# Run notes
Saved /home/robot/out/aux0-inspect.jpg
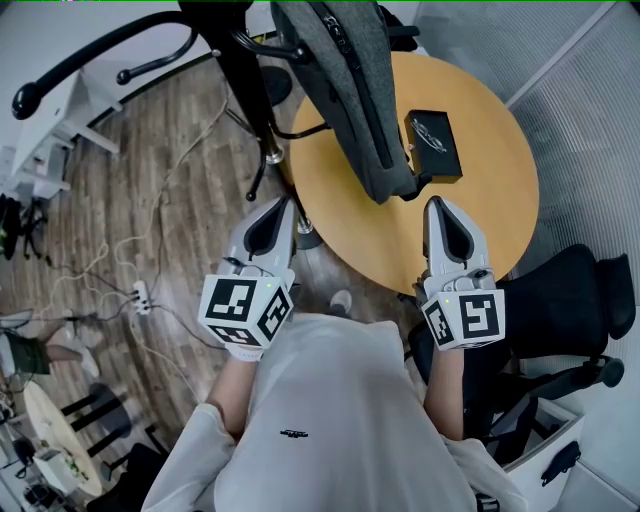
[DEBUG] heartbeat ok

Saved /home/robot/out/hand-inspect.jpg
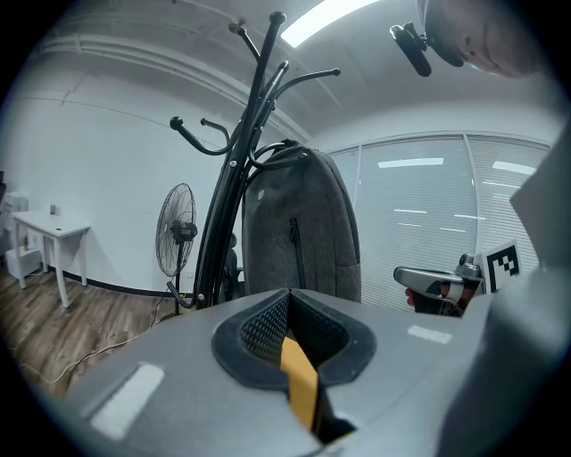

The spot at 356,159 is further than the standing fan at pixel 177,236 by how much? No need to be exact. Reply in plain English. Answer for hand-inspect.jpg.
The range offset of the spot at 356,159 beyond the standing fan at pixel 177,236 is 370 mm.
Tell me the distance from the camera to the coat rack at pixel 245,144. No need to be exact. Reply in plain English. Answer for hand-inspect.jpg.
The coat rack at pixel 245,144 sits 216 mm from the camera.
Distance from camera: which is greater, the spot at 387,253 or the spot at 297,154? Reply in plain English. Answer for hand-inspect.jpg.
Between the spot at 387,253 and the spot at 297,154, the greater distance from the camera belongs to the spot at 387,253.
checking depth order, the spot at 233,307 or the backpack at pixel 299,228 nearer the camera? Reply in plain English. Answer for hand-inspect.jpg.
Depth-wise, of the spot at 233,307 and the backpack at pixel 299,228, the nearer is the spot at 233,307.
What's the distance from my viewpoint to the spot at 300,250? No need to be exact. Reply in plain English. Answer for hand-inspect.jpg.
The camera depth at the spot at 300,250 is 211 mm.
